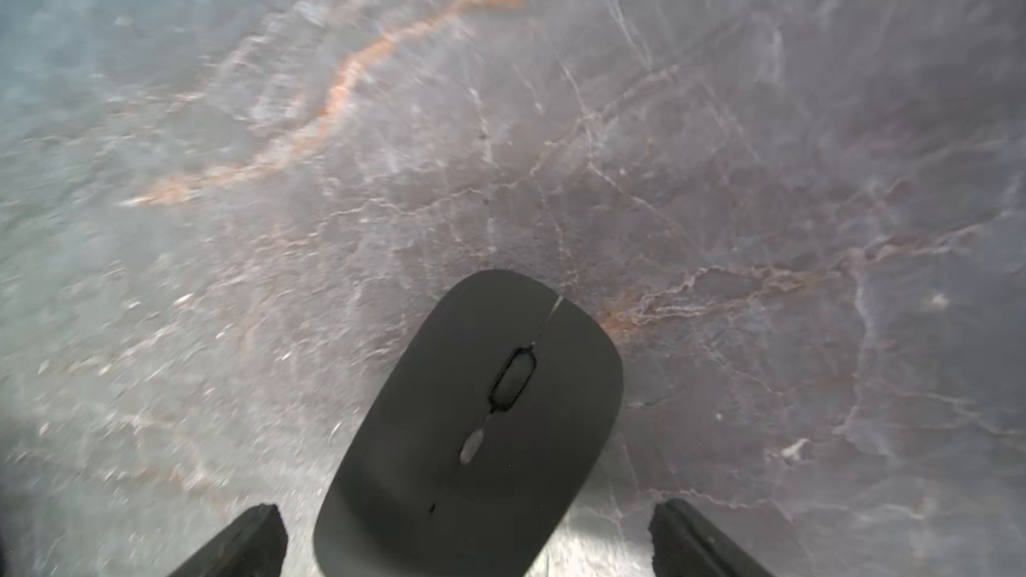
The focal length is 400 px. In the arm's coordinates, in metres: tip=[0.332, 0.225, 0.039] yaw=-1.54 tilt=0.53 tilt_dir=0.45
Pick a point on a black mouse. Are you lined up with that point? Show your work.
Black mouse: at (485, 428)
Spot straight below the gripper: (476, 523)
Gap right in the picture ~ 0.003 m
Gap up in the picture ~ 0.024 m
Picture right, in the arm's axes = (cos(yaw), sin(yaw)) = (cos(-1.54), sin(-1.54)) = (0.031, -1.000)
Picture up, in the arm's axes = (-sin(yaw), cos(yaw)) = (1.000, 0.031)
Move = gap right * picture right + gap up * picture up = 0.003 * (0.031, -1.000) + 0.024 * (1.000, 0.031) = (0.024, -0.002) m
Goal = tip + move = (0.332, 0.225) + (0.024, -0.002) = (0.356, 0.223) m
Distance to move = sqrt(0.024**2 + (-0.002)**2) = 0.024 m
Lined up (within 0.02 m)? 0.024 >= 0.02, so no
